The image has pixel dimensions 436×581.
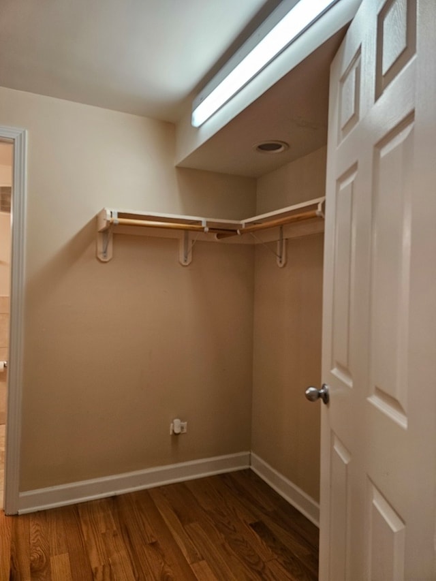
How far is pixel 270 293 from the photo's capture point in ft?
8.53

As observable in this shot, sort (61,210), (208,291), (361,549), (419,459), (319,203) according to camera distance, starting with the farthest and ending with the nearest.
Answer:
(208,291) > (61,210) > (319,203) > (361,549) > (419,459)

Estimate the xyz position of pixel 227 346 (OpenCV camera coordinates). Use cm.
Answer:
(7, 38, 272)

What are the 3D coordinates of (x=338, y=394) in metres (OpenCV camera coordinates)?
(0.36, 0.31, 1.19)

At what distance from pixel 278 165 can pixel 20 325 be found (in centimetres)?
178

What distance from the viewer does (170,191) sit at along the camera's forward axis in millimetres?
2535

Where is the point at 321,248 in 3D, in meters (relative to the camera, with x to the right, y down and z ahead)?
(0.56, -0.22, 2.14)

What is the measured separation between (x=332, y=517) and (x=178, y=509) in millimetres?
1254

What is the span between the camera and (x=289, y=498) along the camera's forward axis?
92.8 inches

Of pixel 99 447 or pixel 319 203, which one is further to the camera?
pixel 99 447

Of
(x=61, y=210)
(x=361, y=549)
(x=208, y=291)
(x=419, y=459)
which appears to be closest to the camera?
(x=419, y=459)

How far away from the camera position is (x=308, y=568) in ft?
5.90

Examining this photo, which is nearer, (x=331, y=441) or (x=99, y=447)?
(x=331, y=441)

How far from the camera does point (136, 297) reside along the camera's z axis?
8.02 ft

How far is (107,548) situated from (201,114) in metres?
2.16

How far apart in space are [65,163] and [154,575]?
6.95ft

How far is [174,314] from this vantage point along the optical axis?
255cm

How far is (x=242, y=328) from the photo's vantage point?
9.06ft

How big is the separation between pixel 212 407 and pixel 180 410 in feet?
0.74

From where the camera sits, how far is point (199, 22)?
1.52 meters

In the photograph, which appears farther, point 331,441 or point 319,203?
point 319,203

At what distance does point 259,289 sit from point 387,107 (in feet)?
6.18

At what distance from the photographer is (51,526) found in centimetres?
206
